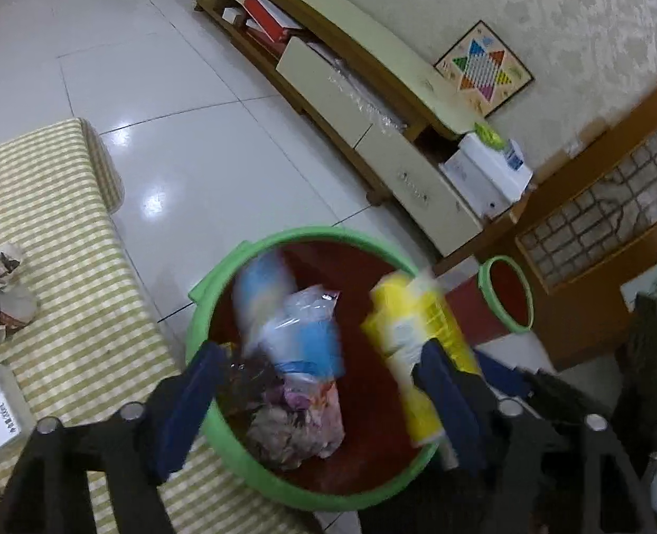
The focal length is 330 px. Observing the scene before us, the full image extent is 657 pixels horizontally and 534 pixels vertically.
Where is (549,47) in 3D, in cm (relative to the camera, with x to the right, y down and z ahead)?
(79.6, -77.5, 75.3)

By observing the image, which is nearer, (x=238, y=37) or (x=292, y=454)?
(x=292, y=454)

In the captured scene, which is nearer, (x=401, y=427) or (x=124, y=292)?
(x=124, y=292)

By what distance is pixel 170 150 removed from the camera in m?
0.820

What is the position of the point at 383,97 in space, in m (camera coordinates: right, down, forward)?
(0.184, -0.561, 0.966)

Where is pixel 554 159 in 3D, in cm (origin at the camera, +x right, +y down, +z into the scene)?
(83.7, -38.8, 94.1)

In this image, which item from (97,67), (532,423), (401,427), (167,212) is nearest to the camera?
(532,423)

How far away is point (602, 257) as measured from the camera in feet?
2.986

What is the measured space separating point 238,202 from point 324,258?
0.610m

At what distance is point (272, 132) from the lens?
105.0 centimetres

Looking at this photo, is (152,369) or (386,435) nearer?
(152,369)

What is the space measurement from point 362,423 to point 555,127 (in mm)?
1180

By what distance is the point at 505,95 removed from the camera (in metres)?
0.948

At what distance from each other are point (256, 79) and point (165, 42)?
0.482 m

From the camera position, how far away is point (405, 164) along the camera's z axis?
96.7cm

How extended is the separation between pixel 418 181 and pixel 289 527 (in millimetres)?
962

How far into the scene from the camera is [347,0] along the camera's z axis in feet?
3.737

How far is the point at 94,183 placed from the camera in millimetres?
237

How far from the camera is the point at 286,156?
1.025m

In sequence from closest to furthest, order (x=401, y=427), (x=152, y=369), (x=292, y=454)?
(x=152, y=369) < (x=292, y=454) < (x=401, y=427)

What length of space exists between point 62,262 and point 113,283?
0.051 m

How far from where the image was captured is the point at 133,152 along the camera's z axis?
758 millimetres

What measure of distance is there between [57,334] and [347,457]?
0.307 meters
